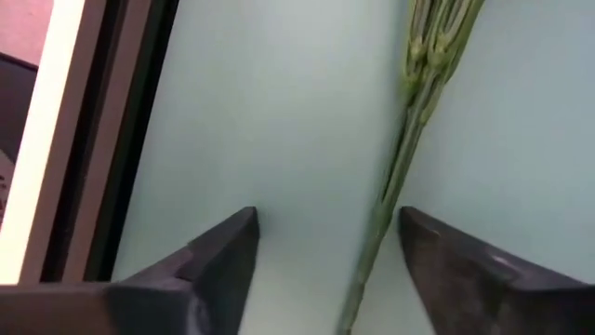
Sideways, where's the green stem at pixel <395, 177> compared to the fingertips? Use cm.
Right 2.1 centimetres.
